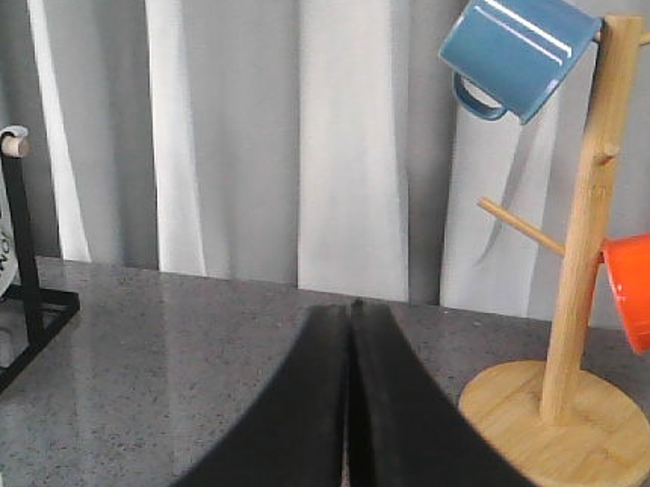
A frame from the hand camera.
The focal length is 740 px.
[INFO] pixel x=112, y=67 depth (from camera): 67.6 cm.
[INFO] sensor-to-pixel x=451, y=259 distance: 65.9 cm.
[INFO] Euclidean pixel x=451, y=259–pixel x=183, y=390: 25.3 cm.
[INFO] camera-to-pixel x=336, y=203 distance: 65.9 cm.
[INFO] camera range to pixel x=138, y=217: 74.8 cm.
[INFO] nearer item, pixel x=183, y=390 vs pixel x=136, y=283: Pixel x=183, y=390.
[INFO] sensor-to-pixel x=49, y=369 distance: 58.8 cm.
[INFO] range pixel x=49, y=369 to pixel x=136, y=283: 13.5 cm.
